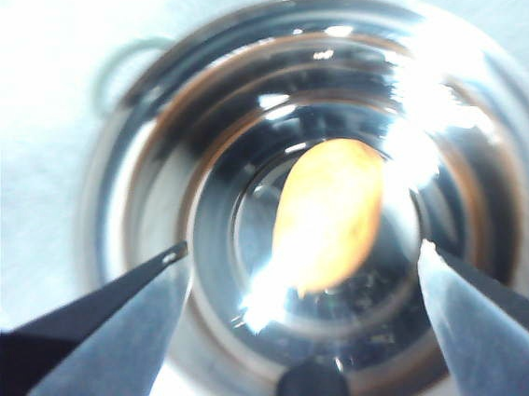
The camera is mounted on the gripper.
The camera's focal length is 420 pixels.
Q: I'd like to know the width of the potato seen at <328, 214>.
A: 5.8 cm
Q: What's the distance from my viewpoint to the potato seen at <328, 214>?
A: 22.3 cm
